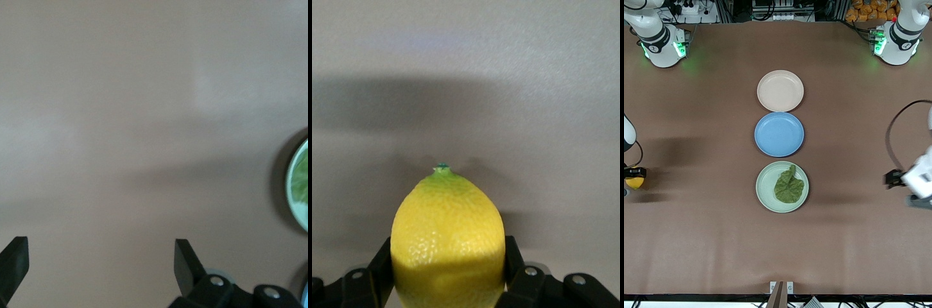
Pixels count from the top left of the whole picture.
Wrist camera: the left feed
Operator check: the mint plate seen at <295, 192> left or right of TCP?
Right
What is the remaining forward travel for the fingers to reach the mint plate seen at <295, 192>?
~0.226 metres
